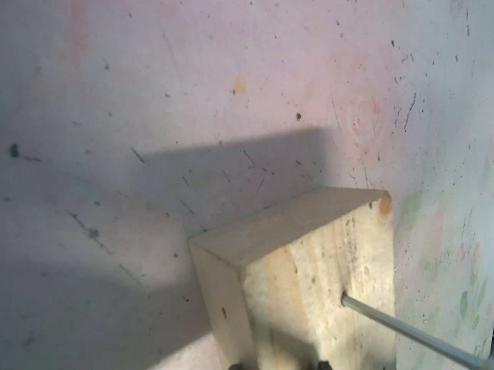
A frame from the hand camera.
[request] Using the camera on my hand, how far up or down is the wooden block at pixel [277, 264] from where I point (inches)?
[reply] up: 1.7
